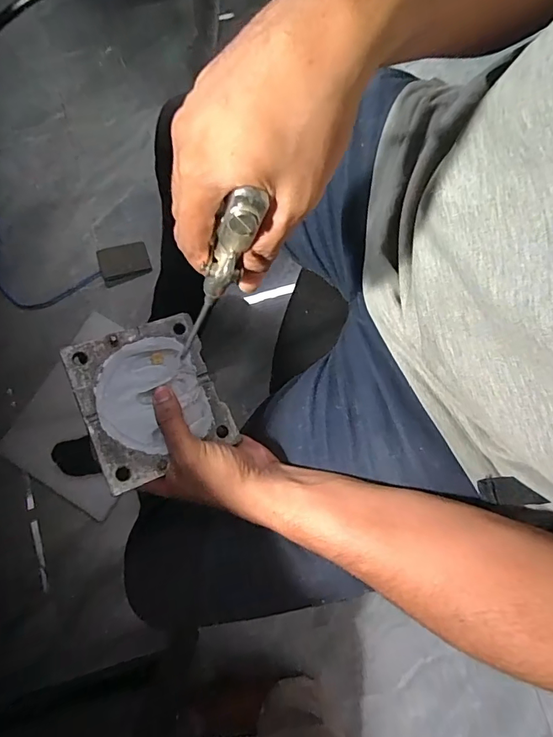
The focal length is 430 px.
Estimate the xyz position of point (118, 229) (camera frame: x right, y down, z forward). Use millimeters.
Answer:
(-360, -316, 956)

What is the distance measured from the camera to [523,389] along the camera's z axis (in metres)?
0.249

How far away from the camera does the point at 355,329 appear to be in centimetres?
40.5

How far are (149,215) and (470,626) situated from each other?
0.964 metres

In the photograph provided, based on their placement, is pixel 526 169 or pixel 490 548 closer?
pixel 526 169

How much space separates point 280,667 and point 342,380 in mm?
690

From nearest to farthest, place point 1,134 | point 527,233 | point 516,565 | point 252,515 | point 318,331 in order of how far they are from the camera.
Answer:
1. point 527,233
2. point 516,565
3. point 252,515
4. point 318,331
5. point 1,134

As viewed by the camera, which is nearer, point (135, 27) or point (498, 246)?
point (498, 246)

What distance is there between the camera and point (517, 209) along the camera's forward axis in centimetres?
23.6

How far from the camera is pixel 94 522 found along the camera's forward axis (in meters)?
0.844

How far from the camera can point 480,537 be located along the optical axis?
11.48 inches

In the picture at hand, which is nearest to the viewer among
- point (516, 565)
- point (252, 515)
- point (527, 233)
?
point (527, 233)

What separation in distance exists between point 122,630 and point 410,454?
0.705 metres

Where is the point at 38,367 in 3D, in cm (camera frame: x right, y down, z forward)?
(-51.1, -0.3, 90.0)

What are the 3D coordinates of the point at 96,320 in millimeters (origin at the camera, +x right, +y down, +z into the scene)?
(-388, -105, 905)

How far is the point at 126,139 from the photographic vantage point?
1019 millimetres

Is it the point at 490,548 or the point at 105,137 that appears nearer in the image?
the point at 490,548

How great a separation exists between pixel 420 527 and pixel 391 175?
28.0 centimetres

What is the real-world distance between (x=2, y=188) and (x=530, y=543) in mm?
1169

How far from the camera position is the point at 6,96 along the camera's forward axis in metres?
0.982

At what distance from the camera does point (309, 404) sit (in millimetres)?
392

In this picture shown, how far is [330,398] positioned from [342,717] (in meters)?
0.742

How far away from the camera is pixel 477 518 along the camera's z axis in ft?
1.002
